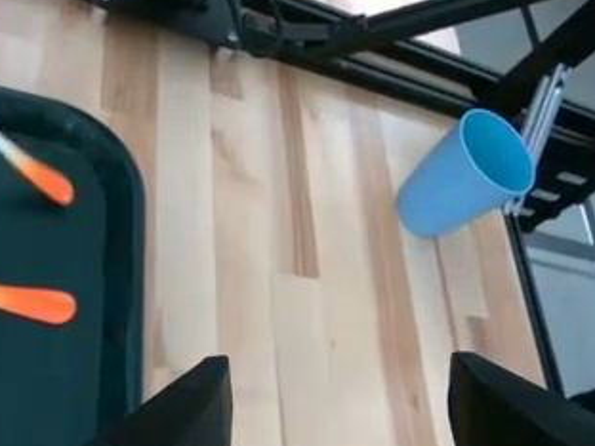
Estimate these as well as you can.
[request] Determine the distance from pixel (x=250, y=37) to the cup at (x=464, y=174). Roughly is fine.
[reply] Roughly 9 inches
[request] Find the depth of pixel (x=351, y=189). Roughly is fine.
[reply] Roughly 22 inches
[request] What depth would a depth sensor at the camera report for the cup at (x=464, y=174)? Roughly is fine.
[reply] Roughly 20 inches
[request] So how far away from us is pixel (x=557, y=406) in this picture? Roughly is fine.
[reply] Roughly 3 inches
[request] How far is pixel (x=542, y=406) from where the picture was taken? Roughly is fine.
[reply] Roughly 3 inches
